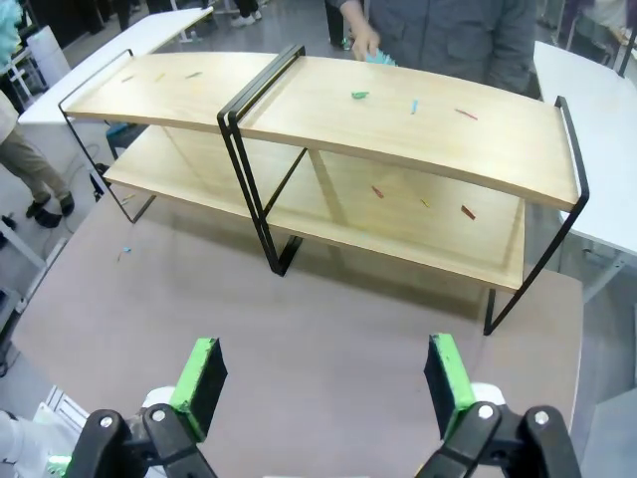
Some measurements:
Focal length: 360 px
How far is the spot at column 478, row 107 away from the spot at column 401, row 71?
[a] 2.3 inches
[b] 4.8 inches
b
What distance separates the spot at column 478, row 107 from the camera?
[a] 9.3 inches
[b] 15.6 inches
b
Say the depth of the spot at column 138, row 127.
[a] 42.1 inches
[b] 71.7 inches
b
